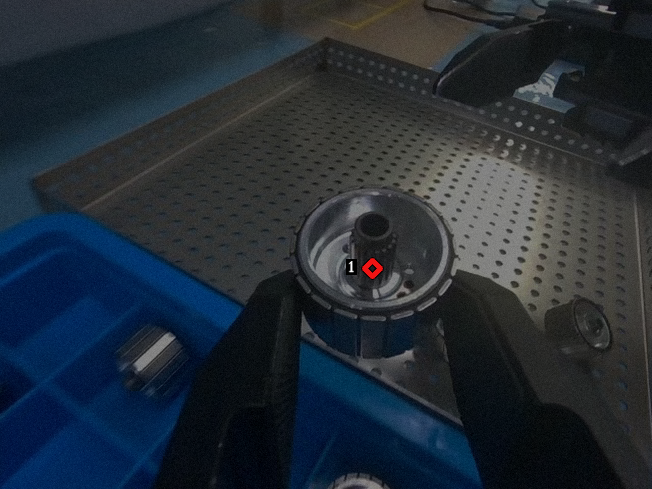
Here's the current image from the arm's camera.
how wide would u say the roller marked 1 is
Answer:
Approx. 3.5 cm.
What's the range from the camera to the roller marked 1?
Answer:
Approx. 8.8 cm.
